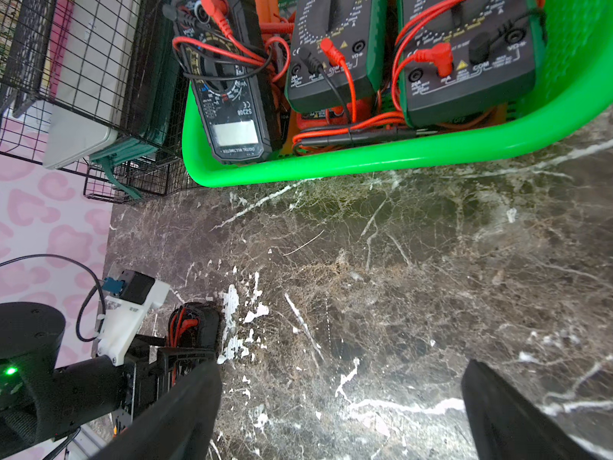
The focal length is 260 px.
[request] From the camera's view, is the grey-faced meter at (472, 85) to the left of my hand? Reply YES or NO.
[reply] NO.
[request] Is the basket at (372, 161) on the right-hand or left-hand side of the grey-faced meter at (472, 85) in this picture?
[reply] left
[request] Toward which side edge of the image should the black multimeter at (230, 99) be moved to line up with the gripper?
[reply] right
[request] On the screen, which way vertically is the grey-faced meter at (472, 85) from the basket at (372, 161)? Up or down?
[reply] up
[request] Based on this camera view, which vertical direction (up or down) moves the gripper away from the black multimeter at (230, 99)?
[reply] down
